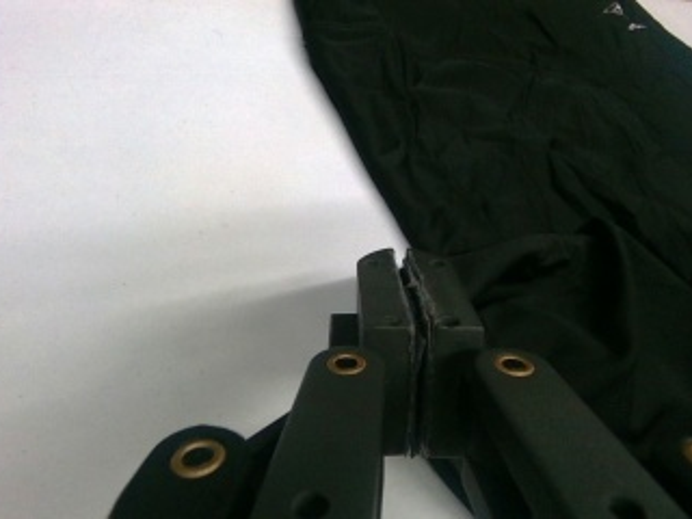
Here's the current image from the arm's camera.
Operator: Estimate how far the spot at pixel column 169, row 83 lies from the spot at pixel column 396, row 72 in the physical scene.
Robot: Approximately 10.0 cm.
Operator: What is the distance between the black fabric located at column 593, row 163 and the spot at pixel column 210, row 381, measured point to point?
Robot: Looks like 21.0 cm.
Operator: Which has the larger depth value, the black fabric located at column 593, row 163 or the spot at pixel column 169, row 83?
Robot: The black fabric located at column 593, row 163 is deeper.
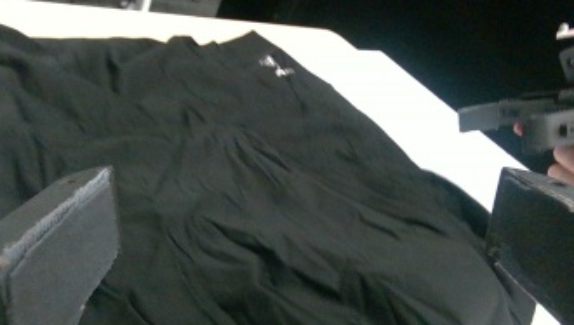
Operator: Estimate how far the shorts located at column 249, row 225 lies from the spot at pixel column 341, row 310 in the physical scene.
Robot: Approximately 6.8 cm.
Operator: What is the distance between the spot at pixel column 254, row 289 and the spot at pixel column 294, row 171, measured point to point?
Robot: Looks like 10.2 cm.
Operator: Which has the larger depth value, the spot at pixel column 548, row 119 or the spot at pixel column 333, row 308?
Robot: The spot at pixel column 548, row 119 is deeper.
